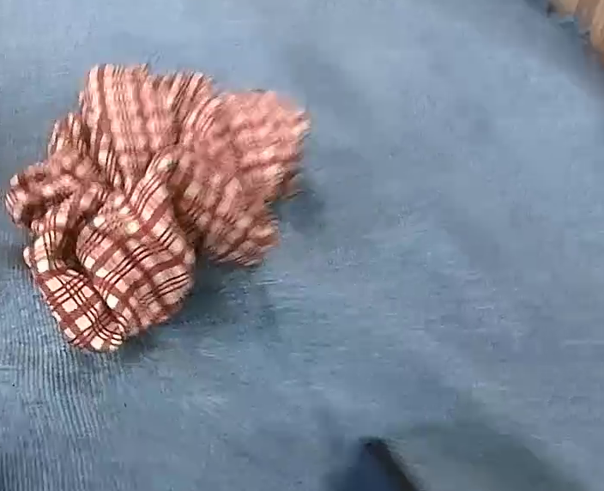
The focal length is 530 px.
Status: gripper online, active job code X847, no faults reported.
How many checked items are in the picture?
There is one checked item.
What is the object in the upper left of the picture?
A bunched-up piece of red and white plaid fabric
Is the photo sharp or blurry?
The photo is rather blurry, with soft, smeared detail in many places.
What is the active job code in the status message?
The active job code is X847.
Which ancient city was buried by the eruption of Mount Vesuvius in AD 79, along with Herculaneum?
Pompeii was buried by the eruption along with Herculaneum.
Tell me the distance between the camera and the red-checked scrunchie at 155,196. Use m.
Looks like 0.108 metres.
